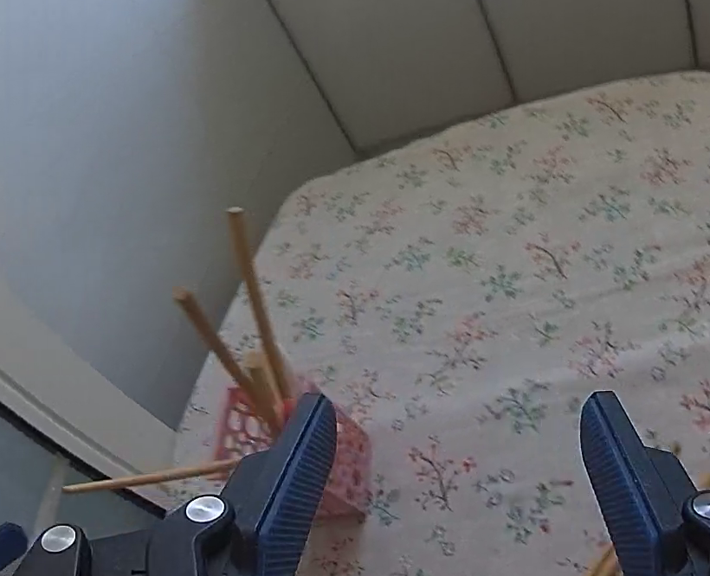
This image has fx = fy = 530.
The distance from the camera to point <28, 250> is 20.2 inches.
distance from point <74, 288> to point <413, 159> is roughly 17.4 inches
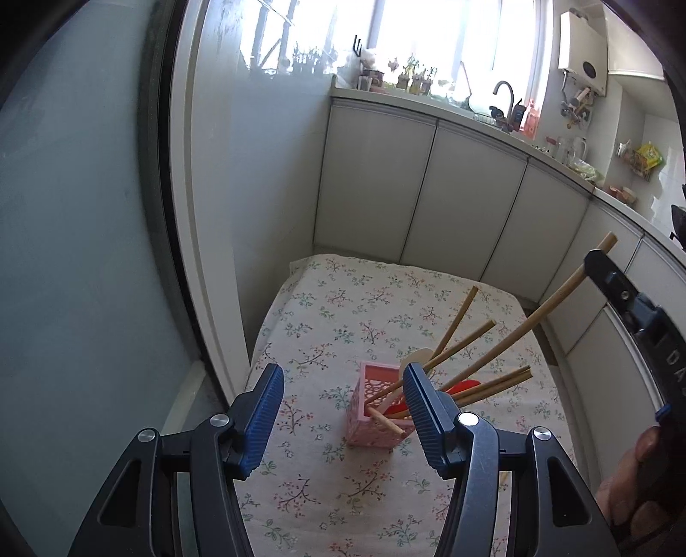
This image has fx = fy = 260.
The distance from the camera to point <320, 317> is 19.4 inches.
distance from point <496, 290> to point <320, 317> is roughly 20.0 inches
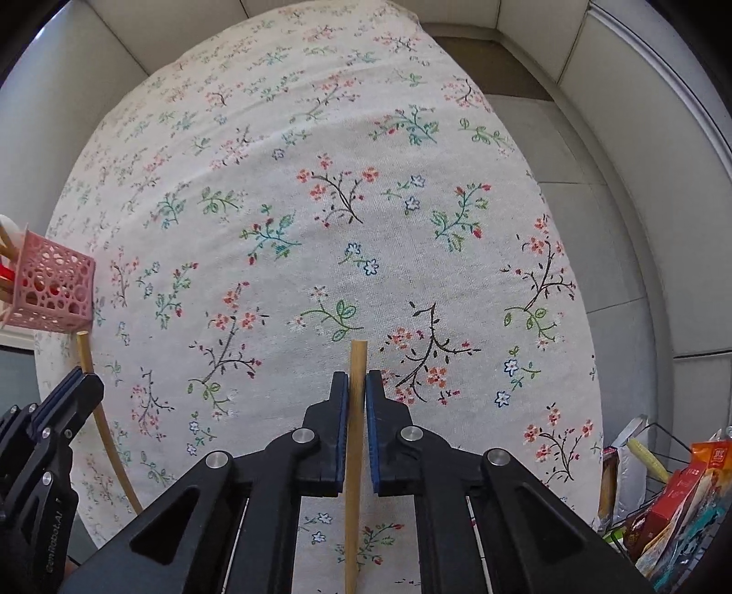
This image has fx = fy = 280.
The distance from the camera to point <432, 161> is 6.4 inches.
distance from point <249, 299> to point <433, 192> is roughly 5.1 inches
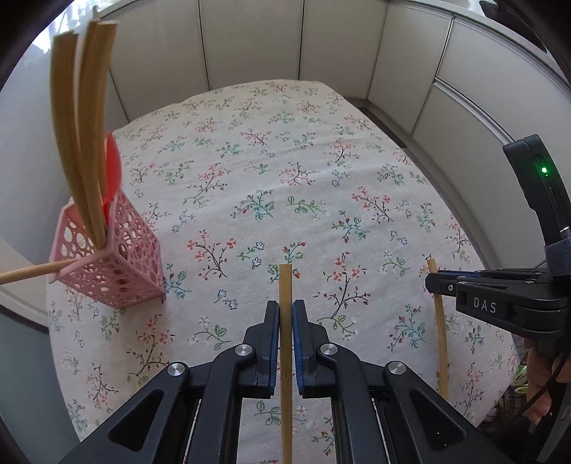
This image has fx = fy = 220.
The distance from the camera to point <299, 277> is 8.3 inches.
distance from point <168, 418> to point <238, 249> is roughly 7.4 inches
